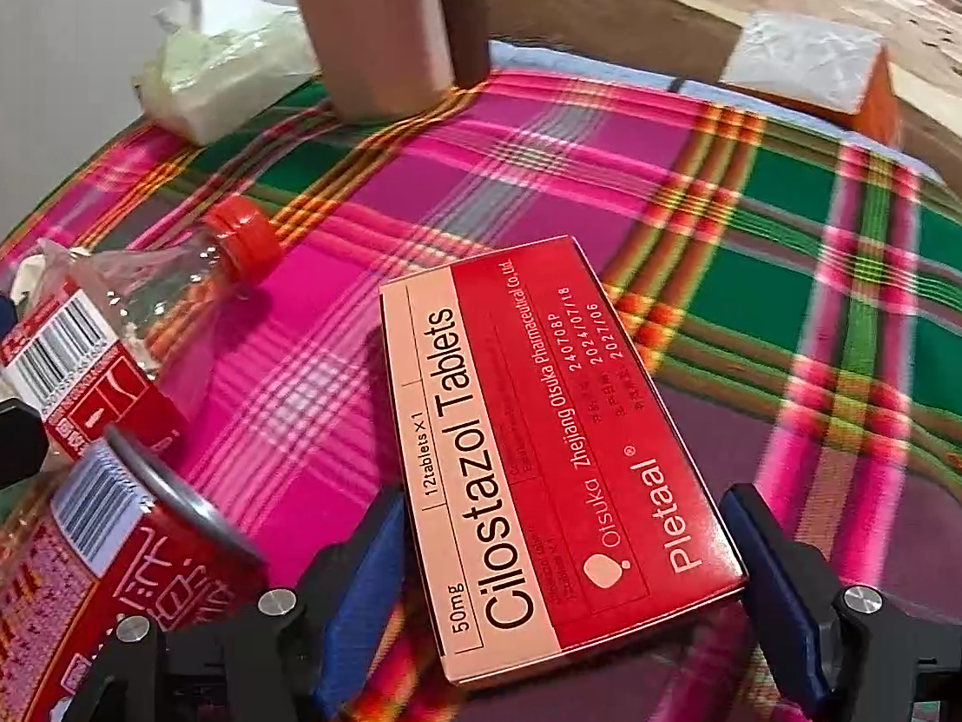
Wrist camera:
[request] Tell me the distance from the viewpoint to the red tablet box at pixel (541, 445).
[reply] 4.4 in
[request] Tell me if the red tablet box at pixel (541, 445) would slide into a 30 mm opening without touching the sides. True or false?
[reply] false
